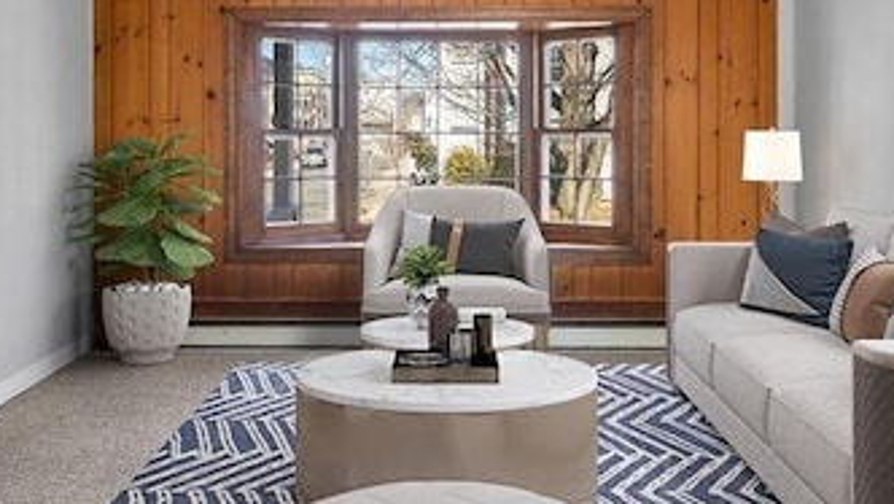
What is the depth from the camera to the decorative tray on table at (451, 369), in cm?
356.8
